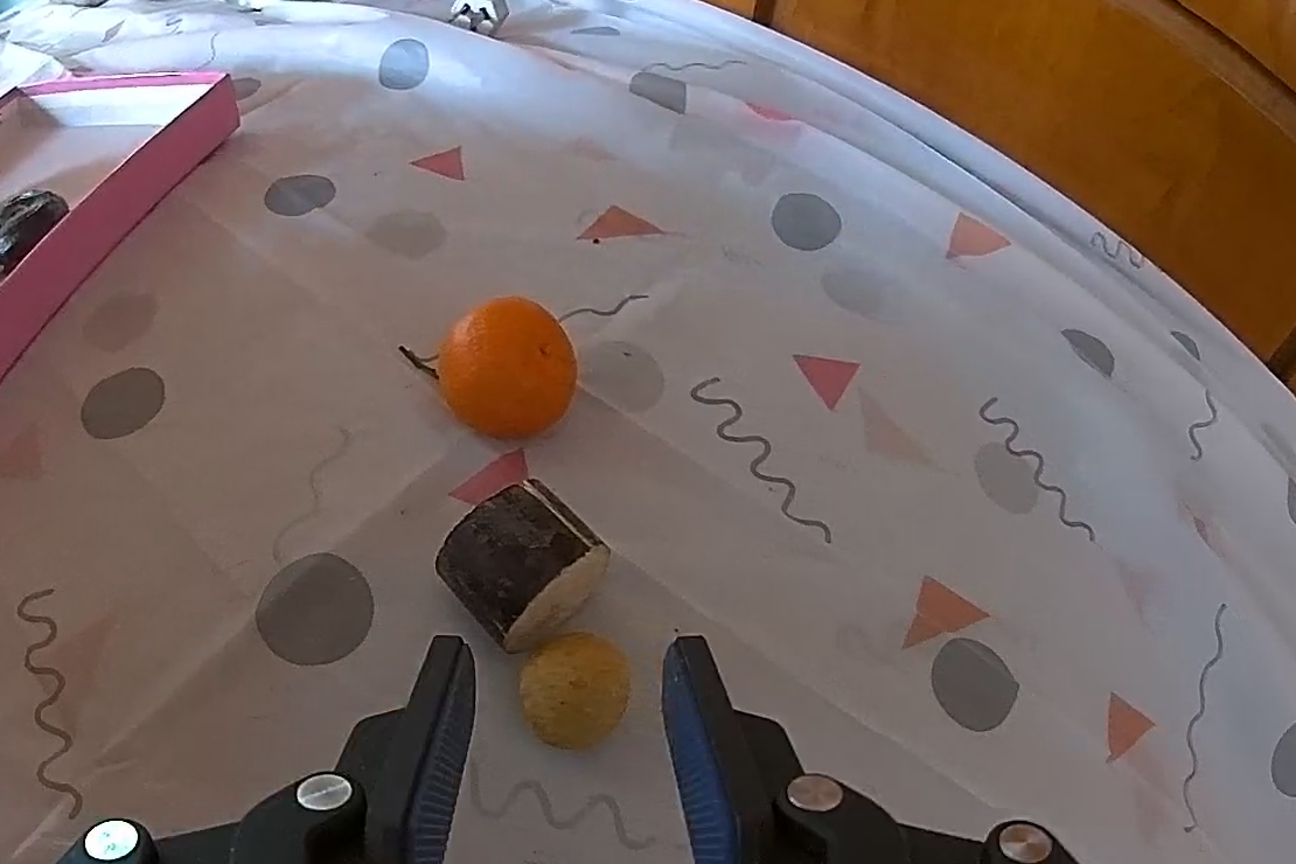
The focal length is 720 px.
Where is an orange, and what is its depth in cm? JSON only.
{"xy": [508, 359], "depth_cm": 19.3}
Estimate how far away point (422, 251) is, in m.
0.257
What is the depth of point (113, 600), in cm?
16.6
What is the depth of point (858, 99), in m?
0.345
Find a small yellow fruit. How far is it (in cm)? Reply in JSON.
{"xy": [572, 684], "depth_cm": 15.3}
